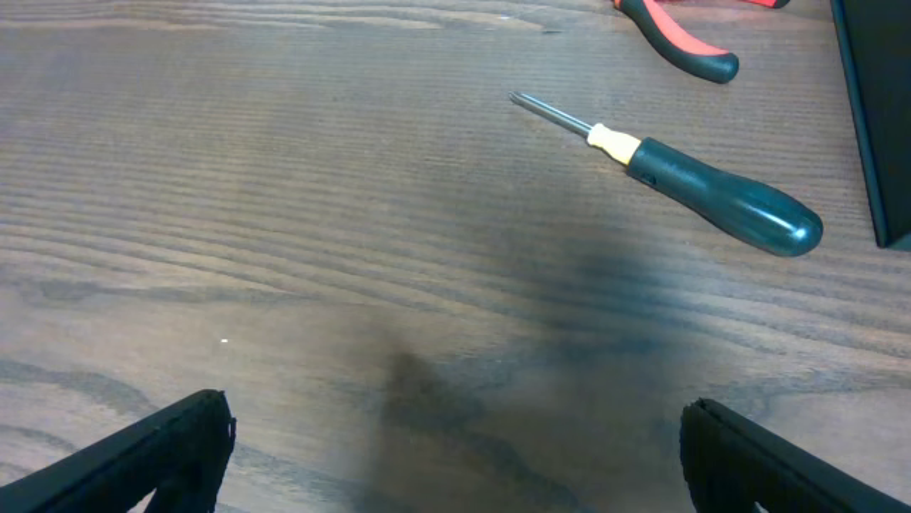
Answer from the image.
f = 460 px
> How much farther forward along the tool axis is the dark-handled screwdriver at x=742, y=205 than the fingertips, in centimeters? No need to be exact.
10 centimeters
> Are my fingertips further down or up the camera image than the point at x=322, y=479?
Up
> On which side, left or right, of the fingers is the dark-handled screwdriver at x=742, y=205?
Right
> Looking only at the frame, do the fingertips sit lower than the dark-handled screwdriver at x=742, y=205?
Yes
